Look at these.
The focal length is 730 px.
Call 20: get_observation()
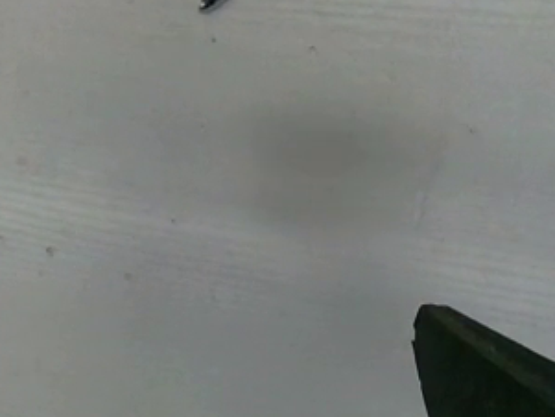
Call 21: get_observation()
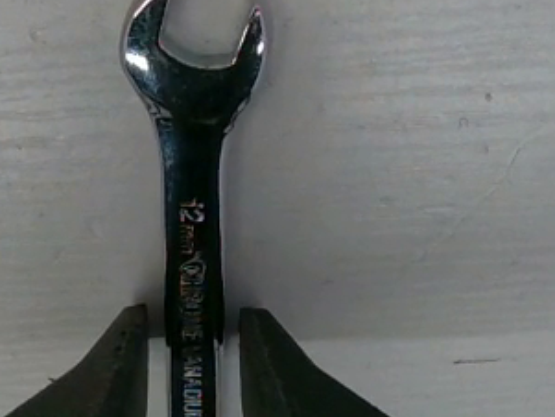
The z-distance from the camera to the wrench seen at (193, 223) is 0.131 m.
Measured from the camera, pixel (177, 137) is 0.123 m away.
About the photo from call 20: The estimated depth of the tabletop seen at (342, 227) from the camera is 0.259 m.
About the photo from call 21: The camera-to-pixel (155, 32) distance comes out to 0.115 m.
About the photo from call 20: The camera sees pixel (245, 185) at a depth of 0.258 m.
